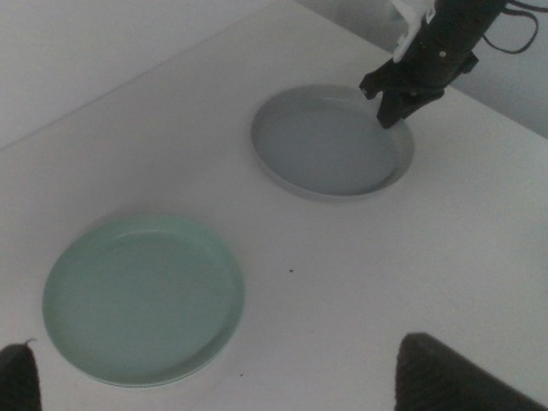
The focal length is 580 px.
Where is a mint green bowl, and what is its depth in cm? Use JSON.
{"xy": [144, 292], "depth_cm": 57.8}
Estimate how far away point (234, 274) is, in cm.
57.7
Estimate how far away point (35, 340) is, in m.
0.550
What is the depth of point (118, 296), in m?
0.575
